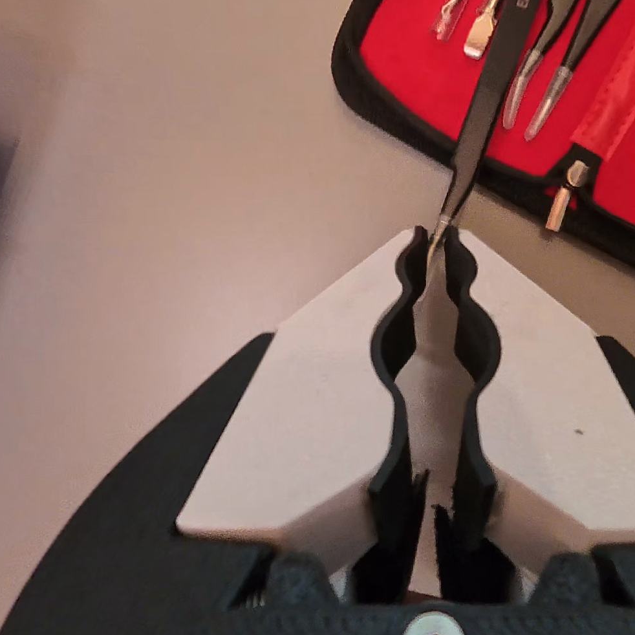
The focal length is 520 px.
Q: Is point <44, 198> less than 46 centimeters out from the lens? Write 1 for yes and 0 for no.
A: 1
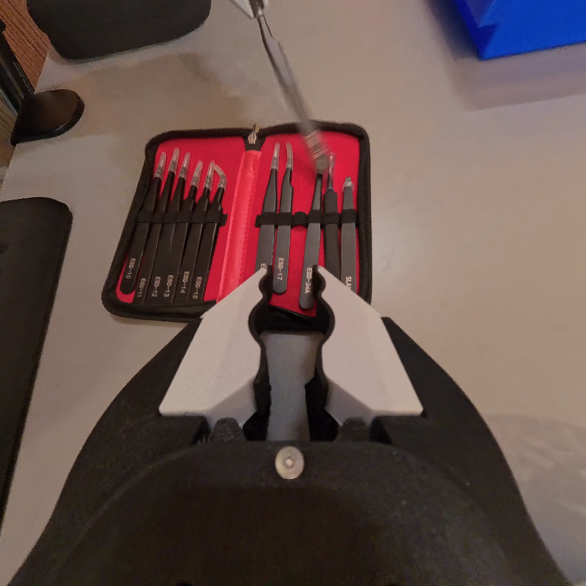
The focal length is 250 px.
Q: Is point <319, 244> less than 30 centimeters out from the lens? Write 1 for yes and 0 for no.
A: 1
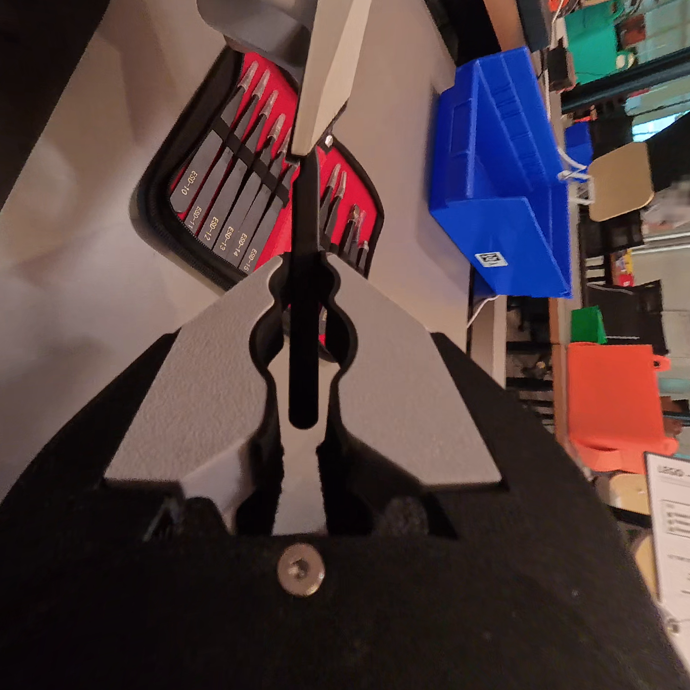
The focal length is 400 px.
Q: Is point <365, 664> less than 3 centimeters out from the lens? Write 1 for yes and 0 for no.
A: 0
